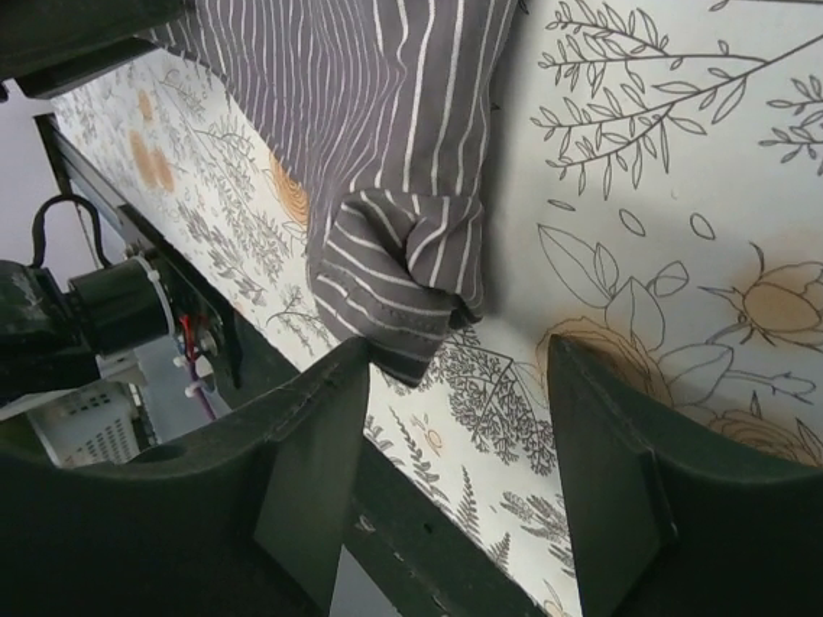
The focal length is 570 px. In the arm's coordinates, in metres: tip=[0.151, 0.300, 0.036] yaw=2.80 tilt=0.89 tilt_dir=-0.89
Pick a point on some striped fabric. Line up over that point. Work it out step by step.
Striped fabric: at (329, 68)
Where the gripper would land: (458, 349)
Gap right in the image ≈ -0.067 m
Gap up in the image ≈ 0.064 m
Image right, in the arm's axes = (cos(yaw), sin(yaw)) = (cos(2.80), sin(2.80)) = (-0.942, 0.335)
Image up, in the arm's axes = (-sin(yaw), cos(yaw)) = (-0.335, -0.942)
Move = gap right × image right + gap up × image up = -0.067 × (-0.942, 0.335) + 0.064 × (-0.335, -0.942) = (0.042, -0.083) m
Target = tip + move = (0.151, 0.300) + (0.042, -0.083) = (0.193, 0.217) m
Distance to move = √(0.042² + (-0.083)²) = 0.093 m
Lined up before the move (within 0.02 m)? 0.093 ≥ 0.02, so no
